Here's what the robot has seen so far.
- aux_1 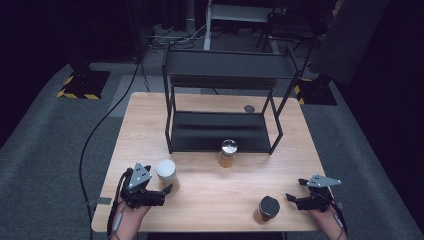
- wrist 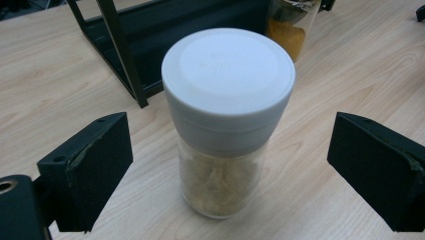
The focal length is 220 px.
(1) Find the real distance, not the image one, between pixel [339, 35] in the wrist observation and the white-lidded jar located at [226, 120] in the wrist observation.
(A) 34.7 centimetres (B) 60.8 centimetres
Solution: (A) 34.7 centimetres
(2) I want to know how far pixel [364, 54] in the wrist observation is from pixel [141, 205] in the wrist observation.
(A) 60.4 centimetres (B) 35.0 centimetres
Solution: (B) 35.0 centimetres
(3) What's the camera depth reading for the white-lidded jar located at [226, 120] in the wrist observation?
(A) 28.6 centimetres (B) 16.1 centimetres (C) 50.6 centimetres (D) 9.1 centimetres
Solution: (D) 9.1 centimetres
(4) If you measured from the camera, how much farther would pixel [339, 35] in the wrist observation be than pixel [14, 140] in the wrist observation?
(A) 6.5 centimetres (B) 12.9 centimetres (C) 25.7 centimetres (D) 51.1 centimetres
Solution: (B) 12.9 centimetres
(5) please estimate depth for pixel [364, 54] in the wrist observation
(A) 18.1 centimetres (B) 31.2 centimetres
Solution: (B) 31.2 centimetres
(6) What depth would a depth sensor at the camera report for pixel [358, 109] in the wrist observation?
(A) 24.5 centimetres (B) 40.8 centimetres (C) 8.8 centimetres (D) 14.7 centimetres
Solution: (A) 24.5 centimetres
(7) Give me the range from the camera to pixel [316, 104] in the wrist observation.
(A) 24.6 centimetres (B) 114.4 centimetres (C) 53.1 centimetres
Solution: (A) 24.6 centimetres
